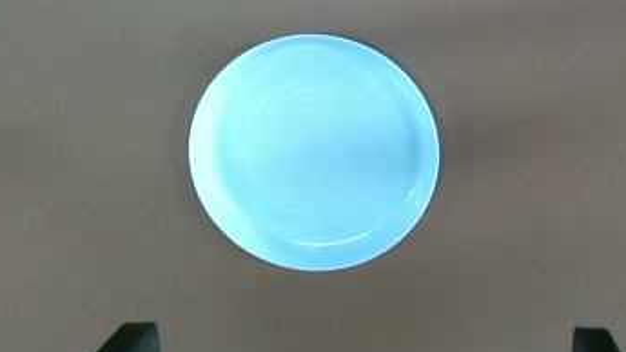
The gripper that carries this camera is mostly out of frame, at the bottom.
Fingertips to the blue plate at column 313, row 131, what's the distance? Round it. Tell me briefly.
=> 0.38 m away.
